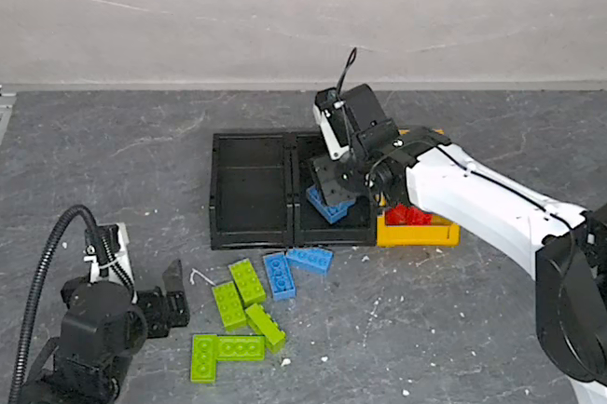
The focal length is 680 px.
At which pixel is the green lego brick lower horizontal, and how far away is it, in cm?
(227, 348), 91.6 cm
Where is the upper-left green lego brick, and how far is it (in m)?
(233, 315), 0.934 m
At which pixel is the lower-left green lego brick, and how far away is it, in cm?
(203, 348), 91.4 cm
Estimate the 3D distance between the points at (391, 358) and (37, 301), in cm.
50.4
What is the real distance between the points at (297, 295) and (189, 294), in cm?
15.5
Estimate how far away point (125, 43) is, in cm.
119.7
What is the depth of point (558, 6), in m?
1.139
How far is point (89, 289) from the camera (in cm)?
66.2
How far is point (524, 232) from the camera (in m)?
0.584
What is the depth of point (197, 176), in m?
1.107
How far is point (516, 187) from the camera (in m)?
0.632
